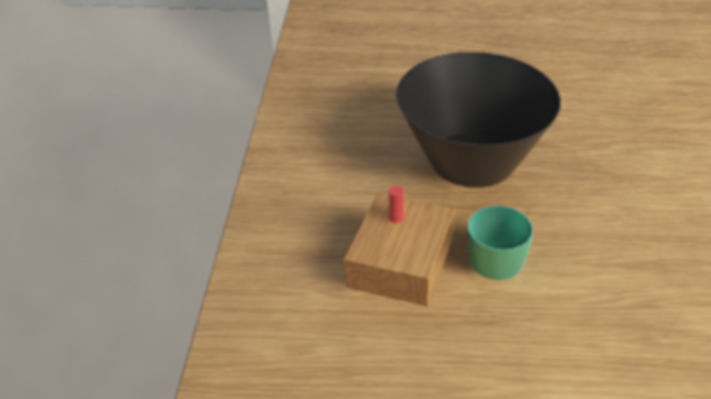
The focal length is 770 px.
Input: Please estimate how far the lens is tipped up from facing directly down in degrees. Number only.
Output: 49
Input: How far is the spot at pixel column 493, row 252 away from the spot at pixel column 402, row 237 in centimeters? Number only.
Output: 7.7
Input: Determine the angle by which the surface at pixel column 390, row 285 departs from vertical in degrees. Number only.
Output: 0
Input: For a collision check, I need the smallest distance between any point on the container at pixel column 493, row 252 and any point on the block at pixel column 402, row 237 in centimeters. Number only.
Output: 1.6
